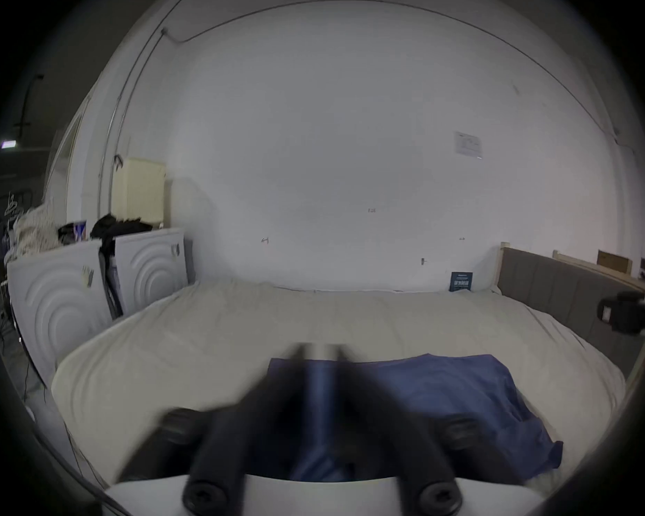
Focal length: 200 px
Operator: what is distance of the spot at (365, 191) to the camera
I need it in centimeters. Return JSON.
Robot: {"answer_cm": 109.0}
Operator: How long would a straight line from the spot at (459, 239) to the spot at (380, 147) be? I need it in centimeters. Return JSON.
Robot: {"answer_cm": 76.4}
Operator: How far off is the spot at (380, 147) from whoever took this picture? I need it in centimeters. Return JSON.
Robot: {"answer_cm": 102.8}
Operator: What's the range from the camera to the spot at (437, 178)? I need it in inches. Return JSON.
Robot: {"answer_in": 40.0}
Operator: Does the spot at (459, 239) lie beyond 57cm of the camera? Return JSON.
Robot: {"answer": true}
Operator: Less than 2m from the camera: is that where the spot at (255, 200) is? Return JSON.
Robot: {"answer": true}
